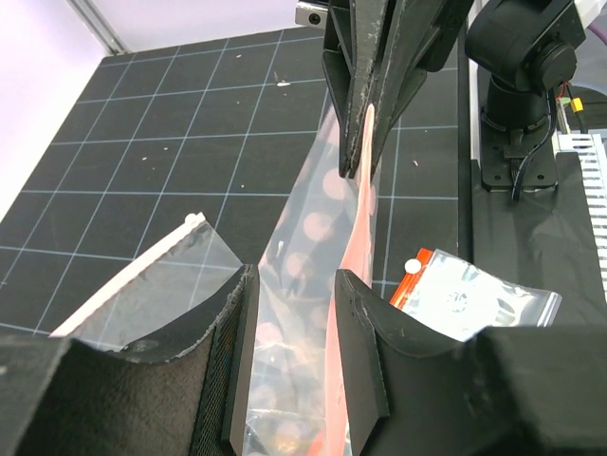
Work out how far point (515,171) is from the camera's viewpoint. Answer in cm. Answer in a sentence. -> Point (515,171) has a depth from the camera of 38.6 cm.
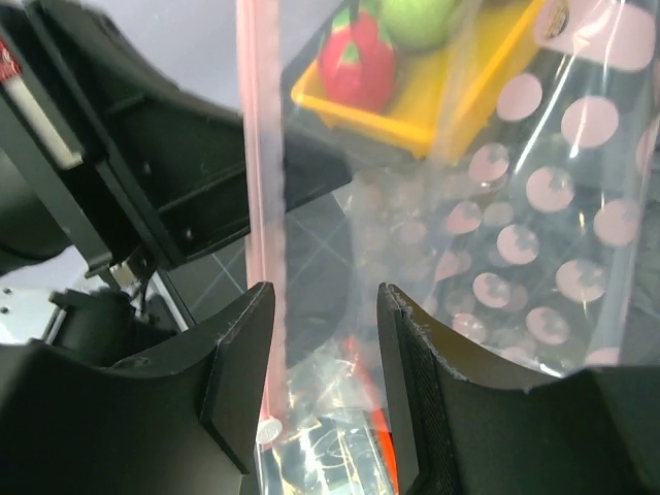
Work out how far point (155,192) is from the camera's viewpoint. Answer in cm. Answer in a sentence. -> Point (155,192) has a depth from the camera of 15.4 cm.
